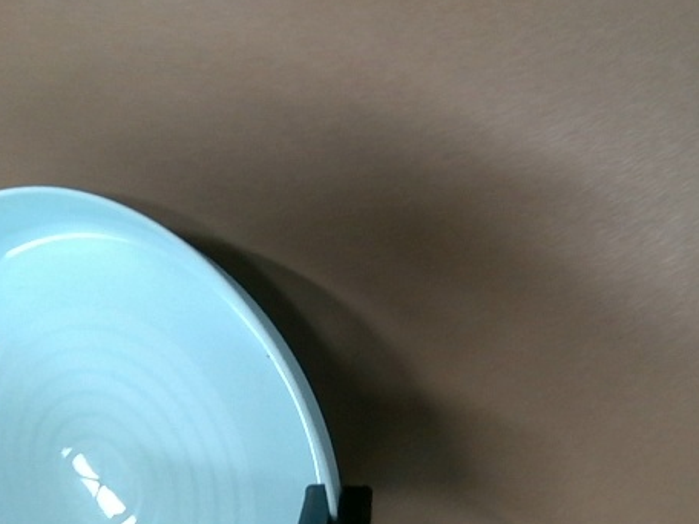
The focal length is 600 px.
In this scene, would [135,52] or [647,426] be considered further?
[135,52]

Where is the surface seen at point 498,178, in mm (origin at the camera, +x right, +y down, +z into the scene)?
(41, -23, 163)

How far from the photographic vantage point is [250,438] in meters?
0.163

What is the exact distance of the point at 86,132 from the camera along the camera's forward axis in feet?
0.634

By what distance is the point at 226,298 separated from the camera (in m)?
0.156

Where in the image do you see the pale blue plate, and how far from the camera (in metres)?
[83,423], 0.179 metres

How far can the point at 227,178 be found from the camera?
183 mm

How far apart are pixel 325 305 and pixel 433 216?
1.64 inches

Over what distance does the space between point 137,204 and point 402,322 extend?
91 mm

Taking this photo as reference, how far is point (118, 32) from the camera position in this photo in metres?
0.187

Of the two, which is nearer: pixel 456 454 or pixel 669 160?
pixel 669 160

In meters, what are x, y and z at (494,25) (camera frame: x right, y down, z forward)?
(0.039, -0.063, 0.160)

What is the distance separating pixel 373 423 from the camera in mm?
179

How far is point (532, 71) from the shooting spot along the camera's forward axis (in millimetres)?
159

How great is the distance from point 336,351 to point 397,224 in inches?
1.68

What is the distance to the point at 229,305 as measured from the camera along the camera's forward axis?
6.31 inches

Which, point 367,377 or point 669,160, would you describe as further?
point 367,377

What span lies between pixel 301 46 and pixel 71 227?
0.269ft
